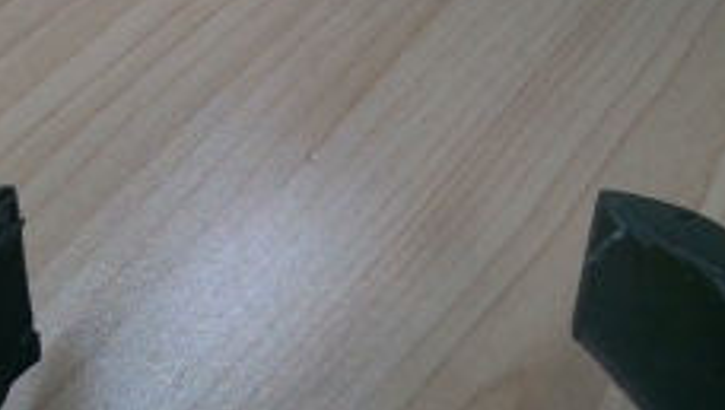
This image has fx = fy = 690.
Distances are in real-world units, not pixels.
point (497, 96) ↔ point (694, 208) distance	4.4cm
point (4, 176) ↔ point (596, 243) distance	10.2cm
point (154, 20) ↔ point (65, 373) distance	8.0cm
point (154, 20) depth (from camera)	14.9cm
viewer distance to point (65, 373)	10.7cm
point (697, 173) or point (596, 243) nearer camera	point (596, 243)
